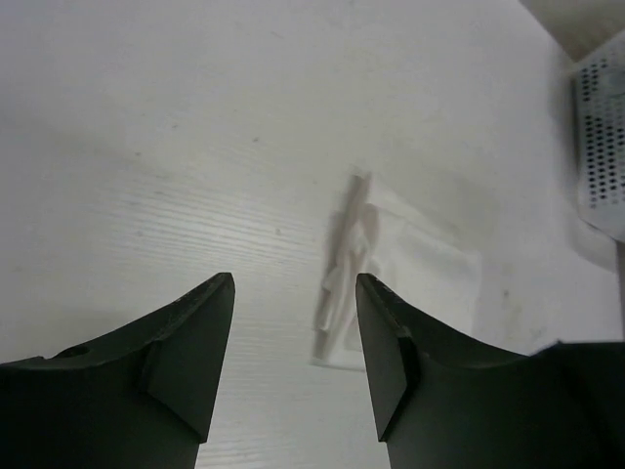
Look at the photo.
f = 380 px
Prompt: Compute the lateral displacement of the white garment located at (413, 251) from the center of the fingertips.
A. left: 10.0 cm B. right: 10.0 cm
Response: B. right: 10.0 cm

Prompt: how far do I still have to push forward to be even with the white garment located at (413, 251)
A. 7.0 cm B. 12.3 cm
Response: B. 12.3 cm

